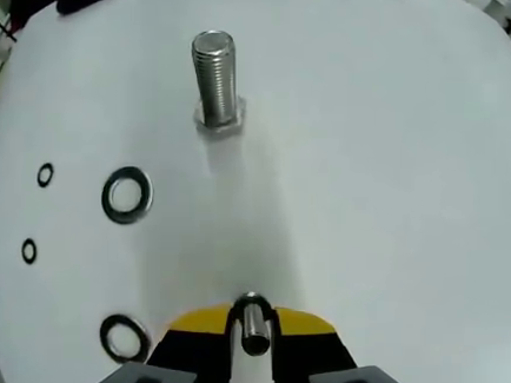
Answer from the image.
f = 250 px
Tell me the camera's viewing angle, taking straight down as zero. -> 16 degrees.
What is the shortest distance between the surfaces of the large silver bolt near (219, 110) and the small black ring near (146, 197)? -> 0.04 metres.
